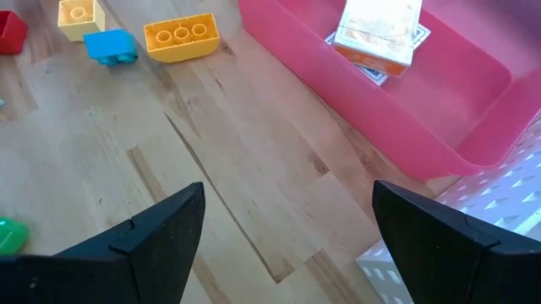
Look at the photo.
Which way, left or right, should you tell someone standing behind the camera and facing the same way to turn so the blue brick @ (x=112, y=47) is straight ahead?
left
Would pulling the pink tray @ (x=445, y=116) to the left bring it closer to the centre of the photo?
yes
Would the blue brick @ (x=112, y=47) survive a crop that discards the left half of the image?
no
